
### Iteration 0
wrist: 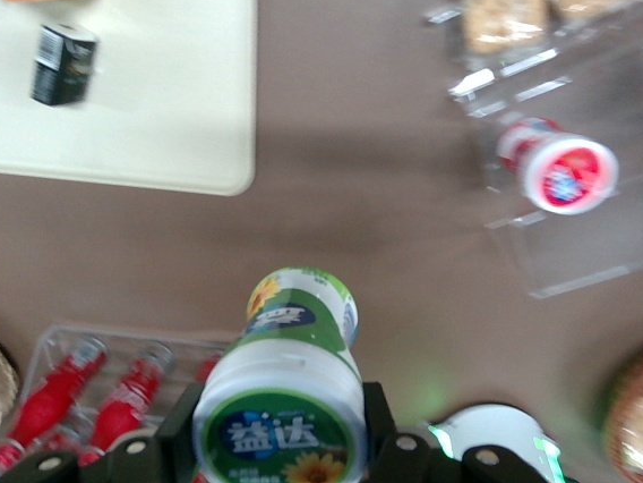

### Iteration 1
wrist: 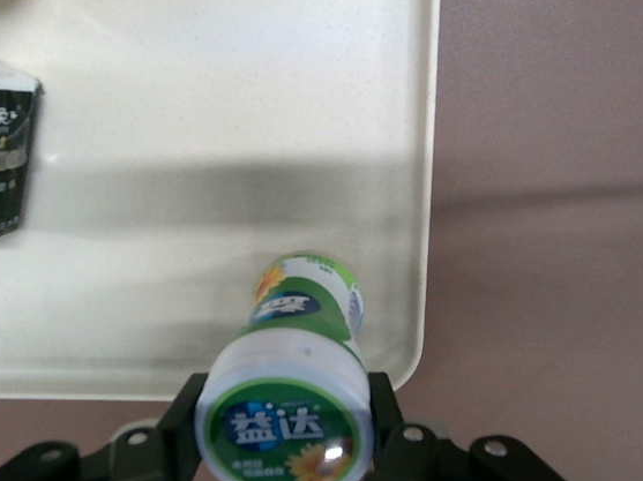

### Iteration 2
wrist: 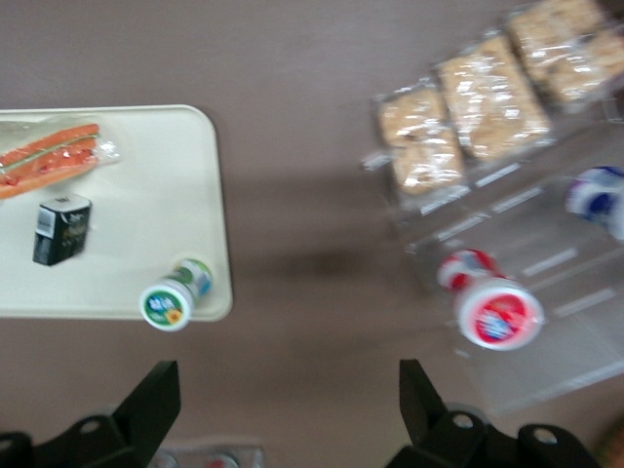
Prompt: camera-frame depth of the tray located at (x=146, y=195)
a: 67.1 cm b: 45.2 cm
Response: b

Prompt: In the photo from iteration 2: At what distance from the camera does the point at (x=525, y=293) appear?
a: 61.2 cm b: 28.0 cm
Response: b

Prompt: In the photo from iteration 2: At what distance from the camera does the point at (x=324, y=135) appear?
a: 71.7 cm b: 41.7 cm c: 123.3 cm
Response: b

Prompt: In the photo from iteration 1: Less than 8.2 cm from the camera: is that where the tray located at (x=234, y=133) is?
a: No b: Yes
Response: a

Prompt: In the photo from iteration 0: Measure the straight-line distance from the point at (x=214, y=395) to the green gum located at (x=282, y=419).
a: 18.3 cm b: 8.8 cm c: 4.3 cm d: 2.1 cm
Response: d

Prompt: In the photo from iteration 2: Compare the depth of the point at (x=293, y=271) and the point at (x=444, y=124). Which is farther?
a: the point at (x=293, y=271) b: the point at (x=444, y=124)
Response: a

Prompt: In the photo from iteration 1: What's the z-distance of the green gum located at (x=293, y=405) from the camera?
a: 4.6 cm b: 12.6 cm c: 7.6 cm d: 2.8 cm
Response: b

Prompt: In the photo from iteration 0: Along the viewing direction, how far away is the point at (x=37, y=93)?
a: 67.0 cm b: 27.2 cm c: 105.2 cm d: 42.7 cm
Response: d

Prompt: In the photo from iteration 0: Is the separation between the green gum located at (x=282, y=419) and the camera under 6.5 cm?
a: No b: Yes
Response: a

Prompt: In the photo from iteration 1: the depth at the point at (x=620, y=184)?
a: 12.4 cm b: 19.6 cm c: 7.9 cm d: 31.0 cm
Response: b

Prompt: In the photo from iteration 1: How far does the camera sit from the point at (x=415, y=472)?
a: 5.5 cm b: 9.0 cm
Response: b

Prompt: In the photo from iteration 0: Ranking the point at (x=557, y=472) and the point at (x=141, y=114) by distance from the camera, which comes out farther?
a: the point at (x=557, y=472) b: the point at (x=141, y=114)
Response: a

